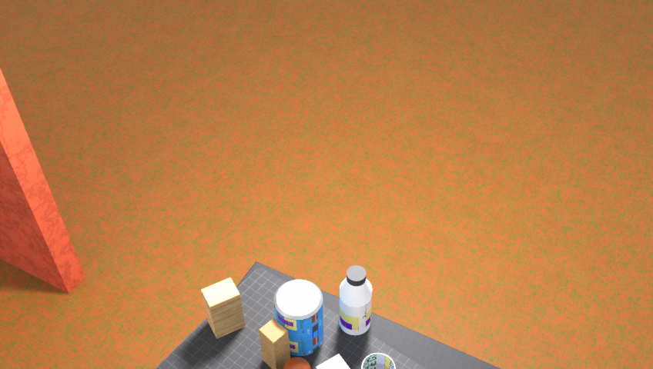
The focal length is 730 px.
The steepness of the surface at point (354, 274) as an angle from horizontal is 0 degrees.
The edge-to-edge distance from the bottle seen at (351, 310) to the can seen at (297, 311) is 3.0 cm.
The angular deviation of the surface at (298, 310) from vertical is 90 degrees.
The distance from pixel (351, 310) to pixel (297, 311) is 9.6 cm.
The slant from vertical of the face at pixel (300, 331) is 0 degrees.
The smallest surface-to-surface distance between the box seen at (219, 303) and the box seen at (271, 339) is 6.8 cm.
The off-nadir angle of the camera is 44 degrees.
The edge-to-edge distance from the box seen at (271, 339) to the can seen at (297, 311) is 0.4 cm.
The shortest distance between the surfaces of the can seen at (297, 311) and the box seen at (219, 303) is 5.7 cm.
